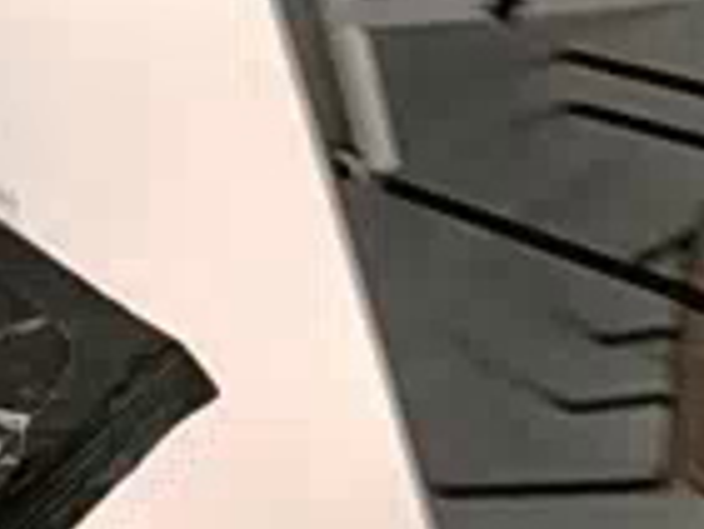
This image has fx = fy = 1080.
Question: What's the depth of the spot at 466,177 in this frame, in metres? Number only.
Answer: 1.81

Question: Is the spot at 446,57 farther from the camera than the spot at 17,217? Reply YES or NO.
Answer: YES

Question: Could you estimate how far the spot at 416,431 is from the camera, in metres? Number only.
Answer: 1.81

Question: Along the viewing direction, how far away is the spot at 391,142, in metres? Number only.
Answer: 1.65

